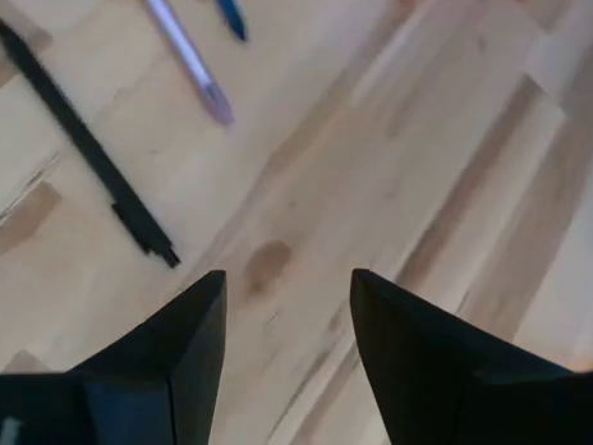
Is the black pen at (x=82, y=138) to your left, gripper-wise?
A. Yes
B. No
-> A.
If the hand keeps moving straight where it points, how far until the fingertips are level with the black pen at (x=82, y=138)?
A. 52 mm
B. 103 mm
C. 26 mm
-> B.
